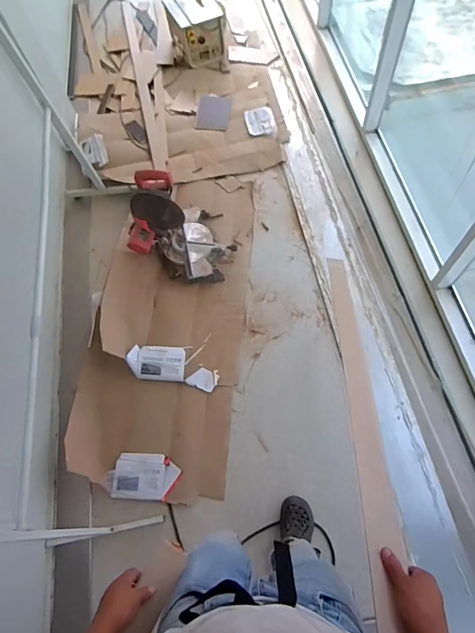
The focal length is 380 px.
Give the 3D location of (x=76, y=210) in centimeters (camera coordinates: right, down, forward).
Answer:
(-86.2, -57.0, 207.0)

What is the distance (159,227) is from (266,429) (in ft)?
3.36

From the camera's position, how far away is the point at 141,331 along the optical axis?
5.654ft

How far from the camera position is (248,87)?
2.31 metres

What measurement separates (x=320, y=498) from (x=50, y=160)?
5.318ft

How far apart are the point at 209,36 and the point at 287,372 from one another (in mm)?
2037

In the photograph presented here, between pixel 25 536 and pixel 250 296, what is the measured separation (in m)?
1.21

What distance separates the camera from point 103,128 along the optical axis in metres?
2.22

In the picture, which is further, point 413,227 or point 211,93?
point 211,93

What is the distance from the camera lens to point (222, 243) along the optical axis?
1871 millimetres

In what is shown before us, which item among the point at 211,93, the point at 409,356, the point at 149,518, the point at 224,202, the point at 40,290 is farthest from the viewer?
the point at 211,93

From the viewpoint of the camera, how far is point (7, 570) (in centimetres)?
123.7

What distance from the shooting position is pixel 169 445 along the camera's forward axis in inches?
59.21

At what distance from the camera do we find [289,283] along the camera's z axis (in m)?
1.80

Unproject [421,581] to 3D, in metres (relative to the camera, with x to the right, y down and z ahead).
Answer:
(0.288, 0.416, 0.573)

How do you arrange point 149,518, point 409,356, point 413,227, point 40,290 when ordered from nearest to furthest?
point 40,290, point 149,518, point 409,356, point 413,227

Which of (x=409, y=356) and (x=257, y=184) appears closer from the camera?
(x=409, y=356)

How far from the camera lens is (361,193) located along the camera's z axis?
1885 millimetres

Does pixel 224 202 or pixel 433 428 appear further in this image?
pixel 224 202

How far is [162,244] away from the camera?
1.84 metres

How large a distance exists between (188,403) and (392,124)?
2.16 metres

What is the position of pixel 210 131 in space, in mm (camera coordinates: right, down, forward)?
(-150, -1053, 2181)

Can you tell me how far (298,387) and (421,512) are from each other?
619 mm
